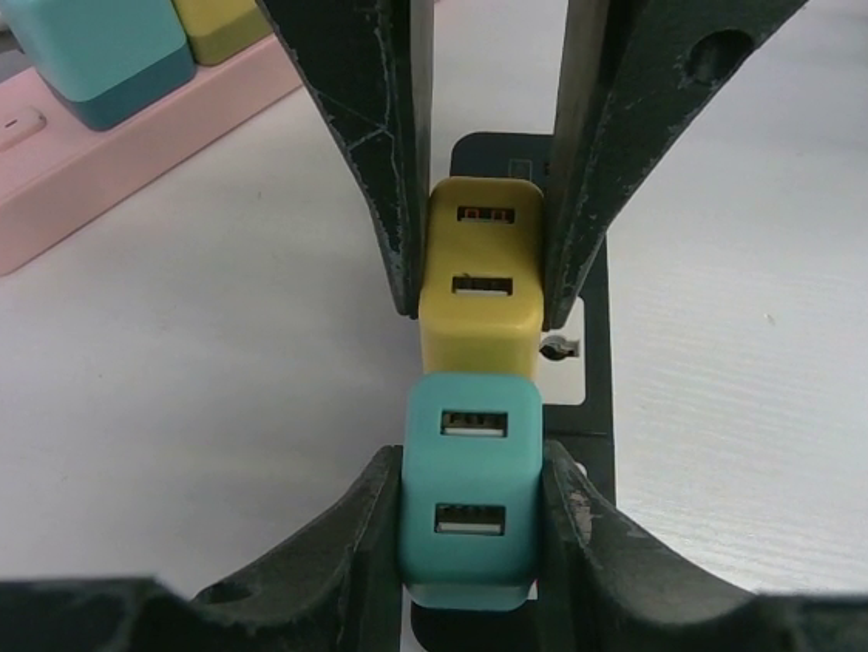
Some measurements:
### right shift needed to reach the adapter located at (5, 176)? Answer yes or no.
no

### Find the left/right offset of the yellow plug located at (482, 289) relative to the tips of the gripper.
right 0.1 inches

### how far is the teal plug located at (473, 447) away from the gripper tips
1.1 inches

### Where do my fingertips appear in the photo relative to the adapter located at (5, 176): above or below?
below

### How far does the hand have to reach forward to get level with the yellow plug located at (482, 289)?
0.8 inches

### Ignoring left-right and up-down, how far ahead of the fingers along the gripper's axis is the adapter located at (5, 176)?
3.7 inches

